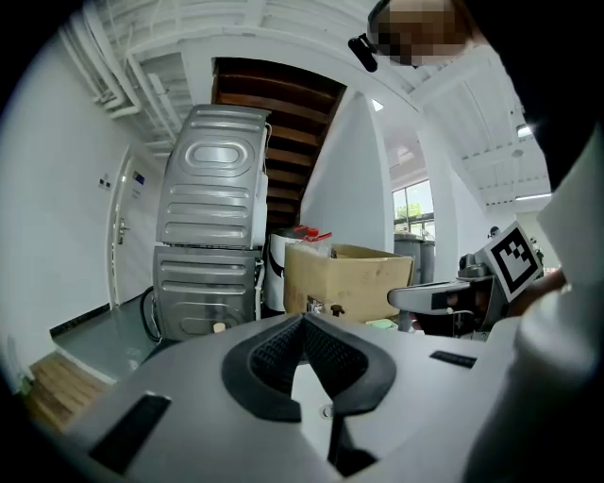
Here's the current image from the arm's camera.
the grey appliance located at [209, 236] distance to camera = 58.0 cm
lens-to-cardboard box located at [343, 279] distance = 48.0 cm
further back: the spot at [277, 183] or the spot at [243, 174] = The spot at [277, 183]
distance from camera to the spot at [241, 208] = 63.1 cm
